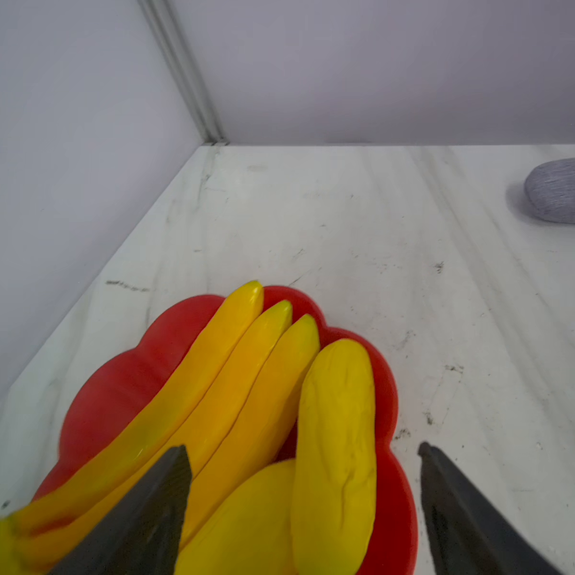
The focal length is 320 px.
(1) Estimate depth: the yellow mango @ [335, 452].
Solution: ~162 mm
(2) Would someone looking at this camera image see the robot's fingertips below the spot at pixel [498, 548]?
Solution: no
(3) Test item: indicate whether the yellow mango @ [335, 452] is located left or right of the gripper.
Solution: right
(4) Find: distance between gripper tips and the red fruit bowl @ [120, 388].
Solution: ~229 mm
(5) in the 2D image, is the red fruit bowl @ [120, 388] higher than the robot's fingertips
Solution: yes
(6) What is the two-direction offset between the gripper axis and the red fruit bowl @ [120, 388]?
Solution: left: 149 mm / down: 102 mm
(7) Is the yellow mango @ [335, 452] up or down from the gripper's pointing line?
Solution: down
